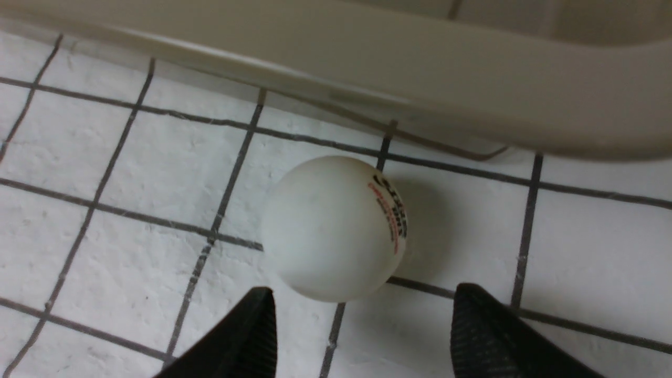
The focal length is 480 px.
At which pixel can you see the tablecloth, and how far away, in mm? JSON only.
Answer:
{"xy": [157, 157], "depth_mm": 170}

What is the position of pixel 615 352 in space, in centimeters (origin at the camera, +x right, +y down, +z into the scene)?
(7.2, 4.1, 12.8)

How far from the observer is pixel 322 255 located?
4.50 inches

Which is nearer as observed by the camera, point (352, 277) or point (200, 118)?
point (352, 277)

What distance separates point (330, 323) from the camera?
0.142 m

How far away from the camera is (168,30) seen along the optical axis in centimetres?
7.2

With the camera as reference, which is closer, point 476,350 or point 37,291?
point 476,350

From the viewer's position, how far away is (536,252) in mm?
140

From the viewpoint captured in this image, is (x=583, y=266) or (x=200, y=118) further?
(x=200, y=118)

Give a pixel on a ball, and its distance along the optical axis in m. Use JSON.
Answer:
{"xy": [333, 228], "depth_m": 0.114}

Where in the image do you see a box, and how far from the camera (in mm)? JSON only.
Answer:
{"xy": [420, 105], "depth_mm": 62}

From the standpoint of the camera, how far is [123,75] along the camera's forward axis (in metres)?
0.185

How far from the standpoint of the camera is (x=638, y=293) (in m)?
0.132

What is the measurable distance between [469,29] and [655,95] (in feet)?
0.077

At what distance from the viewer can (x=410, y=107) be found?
0.063 metres

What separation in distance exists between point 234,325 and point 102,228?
0.311ft

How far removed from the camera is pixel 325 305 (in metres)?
0.144

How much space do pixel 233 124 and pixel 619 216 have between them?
5.03 inches

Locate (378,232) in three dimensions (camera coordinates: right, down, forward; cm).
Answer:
(0.8, 0.8, 11.6)

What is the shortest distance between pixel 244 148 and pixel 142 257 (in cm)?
5.0
